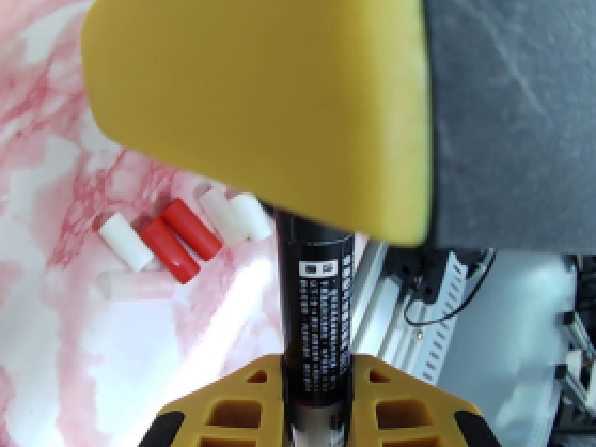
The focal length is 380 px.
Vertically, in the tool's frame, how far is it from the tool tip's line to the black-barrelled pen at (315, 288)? 3.5 centimetres up in the tool frame.
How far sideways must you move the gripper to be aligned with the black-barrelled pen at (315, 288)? Estimate: 0.5 centimetres right.
